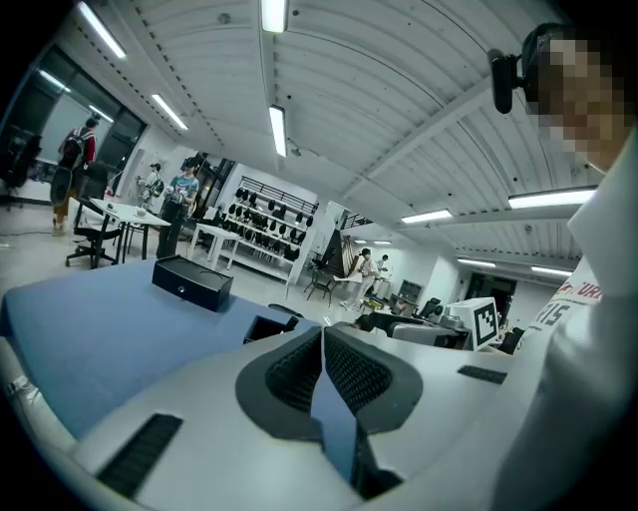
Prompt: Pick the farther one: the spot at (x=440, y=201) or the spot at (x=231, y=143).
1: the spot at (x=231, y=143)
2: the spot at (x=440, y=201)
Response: 1

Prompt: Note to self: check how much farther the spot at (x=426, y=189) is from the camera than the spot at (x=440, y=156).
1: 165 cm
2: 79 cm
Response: 2

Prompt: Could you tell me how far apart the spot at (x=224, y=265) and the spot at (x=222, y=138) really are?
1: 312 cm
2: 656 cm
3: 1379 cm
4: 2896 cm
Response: 1

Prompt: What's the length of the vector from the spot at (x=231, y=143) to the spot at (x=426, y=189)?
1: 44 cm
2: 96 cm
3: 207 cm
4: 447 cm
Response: 4

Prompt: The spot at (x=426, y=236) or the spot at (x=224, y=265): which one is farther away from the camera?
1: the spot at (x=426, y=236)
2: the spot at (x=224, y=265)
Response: 1

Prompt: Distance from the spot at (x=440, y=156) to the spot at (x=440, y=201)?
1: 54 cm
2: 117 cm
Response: 2

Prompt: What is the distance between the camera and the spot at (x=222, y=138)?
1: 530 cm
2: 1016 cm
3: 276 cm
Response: 3

